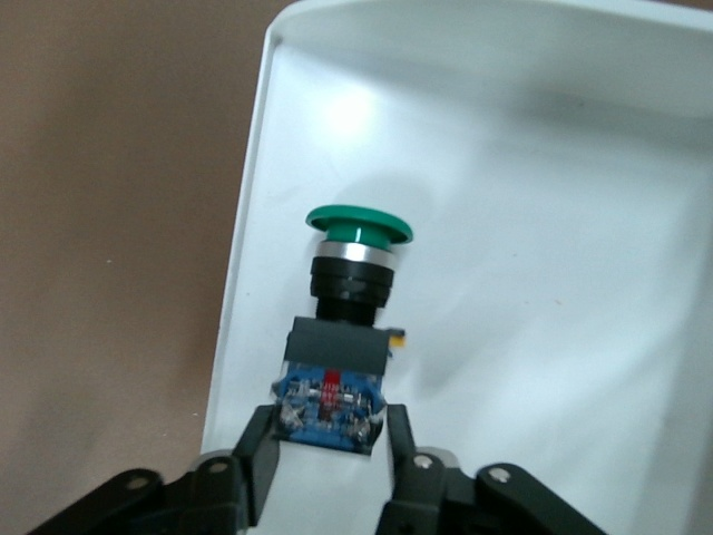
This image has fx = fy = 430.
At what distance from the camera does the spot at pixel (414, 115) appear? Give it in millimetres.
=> About 231 millimetres
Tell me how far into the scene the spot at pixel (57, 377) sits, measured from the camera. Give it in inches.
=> About 10.7 inches
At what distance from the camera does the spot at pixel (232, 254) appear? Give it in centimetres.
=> About 24.4 centimetres
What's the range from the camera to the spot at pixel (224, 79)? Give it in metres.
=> About 0.245 metres
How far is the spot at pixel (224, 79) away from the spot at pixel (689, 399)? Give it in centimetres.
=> About 32.0 centimetres
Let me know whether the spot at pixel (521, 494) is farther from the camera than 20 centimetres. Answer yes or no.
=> No
